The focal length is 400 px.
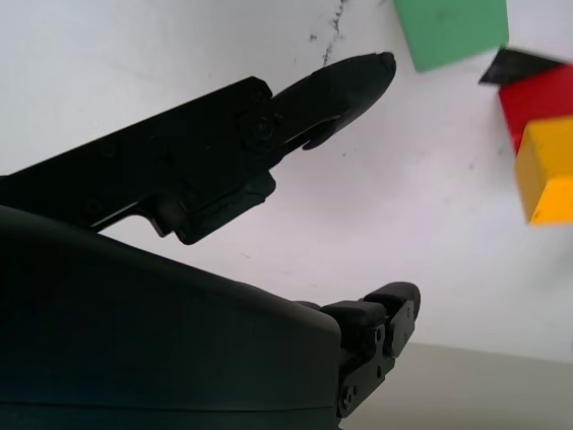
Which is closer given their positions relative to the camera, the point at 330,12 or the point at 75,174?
the point at 75,174

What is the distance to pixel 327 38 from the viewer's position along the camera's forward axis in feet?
0.86

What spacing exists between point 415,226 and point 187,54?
28.6cm

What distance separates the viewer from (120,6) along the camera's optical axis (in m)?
0.26

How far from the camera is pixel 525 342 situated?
0.68m

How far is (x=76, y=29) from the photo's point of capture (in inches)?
11.21

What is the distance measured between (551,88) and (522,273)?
12.56 inches

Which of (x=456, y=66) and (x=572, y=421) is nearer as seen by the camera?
(x=456, y=66)

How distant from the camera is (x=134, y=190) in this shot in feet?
0.26

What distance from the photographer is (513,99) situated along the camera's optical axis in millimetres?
259

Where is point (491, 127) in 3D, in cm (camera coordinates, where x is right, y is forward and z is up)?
(16.1, 30.5, 6.9)

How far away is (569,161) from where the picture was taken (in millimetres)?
208

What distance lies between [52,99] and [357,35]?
0.842ft

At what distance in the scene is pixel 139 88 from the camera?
1.057 feet

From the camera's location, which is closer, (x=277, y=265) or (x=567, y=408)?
(x=277, y=265)

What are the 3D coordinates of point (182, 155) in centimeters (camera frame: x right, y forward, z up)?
(-2.1, 8.2, 1.2)

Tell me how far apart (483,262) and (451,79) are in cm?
28.1
